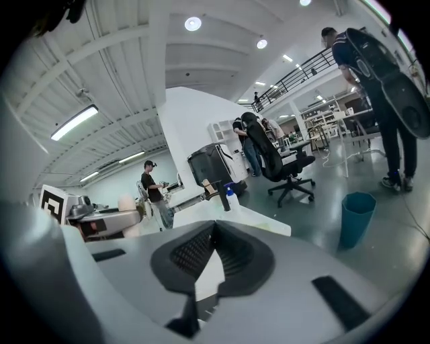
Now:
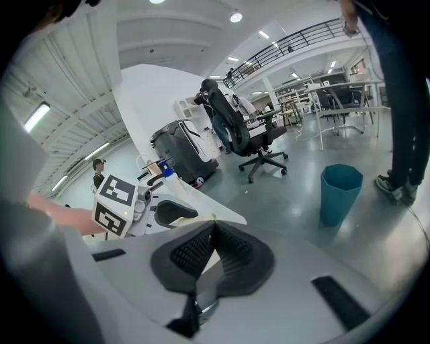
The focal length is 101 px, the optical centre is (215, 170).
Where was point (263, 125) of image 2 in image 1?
[294, 155]
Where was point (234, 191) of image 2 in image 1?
[263, 213]
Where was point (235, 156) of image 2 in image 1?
[264, 180]
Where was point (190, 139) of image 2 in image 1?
[224, 161]
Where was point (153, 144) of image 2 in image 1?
[189, 162]
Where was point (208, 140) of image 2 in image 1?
[238, 161]
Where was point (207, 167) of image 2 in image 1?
[237, 188]
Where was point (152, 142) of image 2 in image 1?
[189, 159]
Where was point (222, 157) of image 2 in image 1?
[250, 179]
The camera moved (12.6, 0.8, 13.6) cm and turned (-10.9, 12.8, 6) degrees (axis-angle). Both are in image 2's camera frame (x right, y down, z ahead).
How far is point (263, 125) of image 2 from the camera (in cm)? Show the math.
Same point in image 1: (294, 155)
Lens distortion: too large to triangulate
Estimated depth ≈ 89.8 cm
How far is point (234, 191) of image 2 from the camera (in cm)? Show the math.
Same point in image 1: (263, 213)
Lens distortion: too large to triangulate
Estimated depth ≈ 105.6 cm
